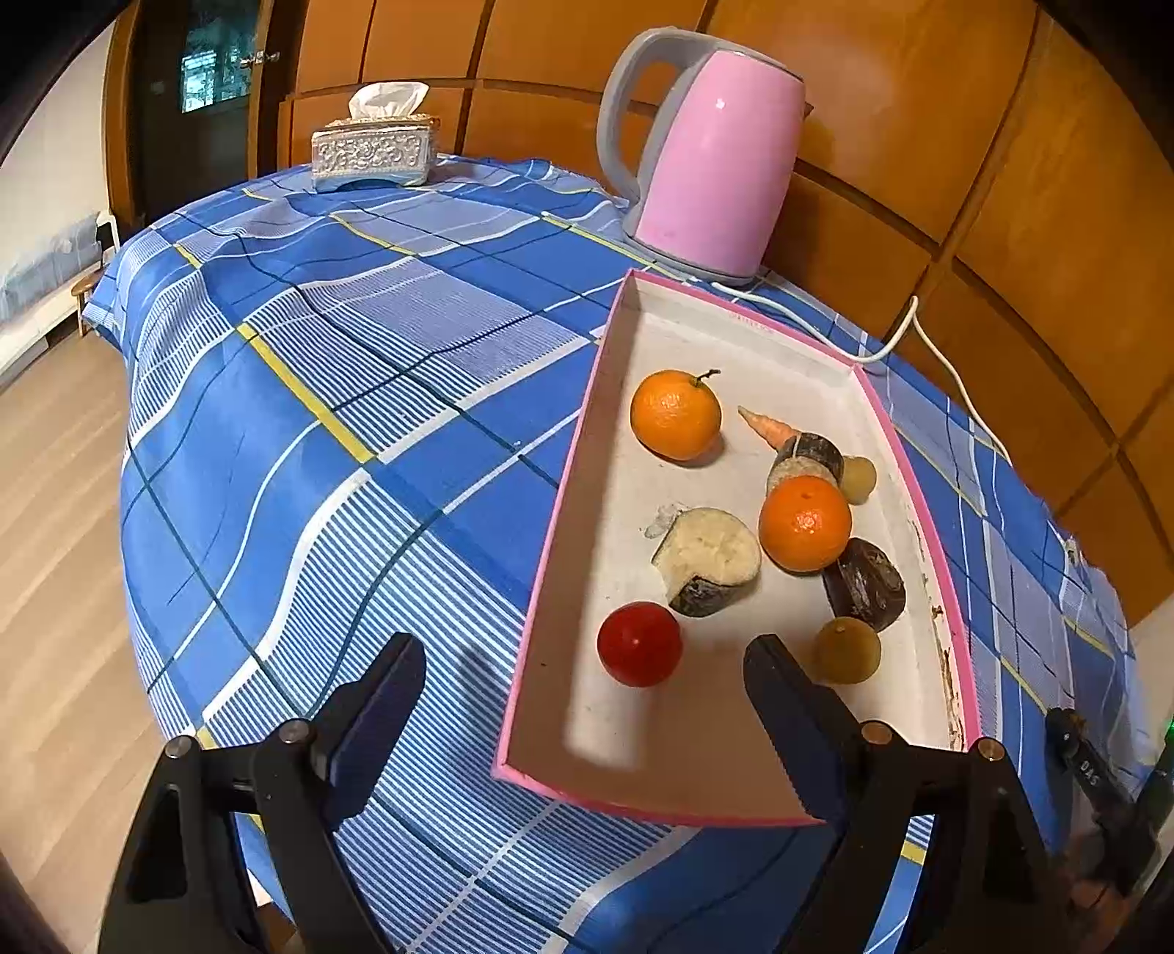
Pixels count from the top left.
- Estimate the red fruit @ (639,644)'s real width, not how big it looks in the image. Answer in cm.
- 2.5 centimeters.
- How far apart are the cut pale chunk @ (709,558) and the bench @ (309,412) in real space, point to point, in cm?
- 17.7 centimeters.
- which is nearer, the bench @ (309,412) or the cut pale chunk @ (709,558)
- The cut pale chunk.
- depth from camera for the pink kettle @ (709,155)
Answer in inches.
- 11.0 inches.
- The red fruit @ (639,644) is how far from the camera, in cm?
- 12.2 centimeters.
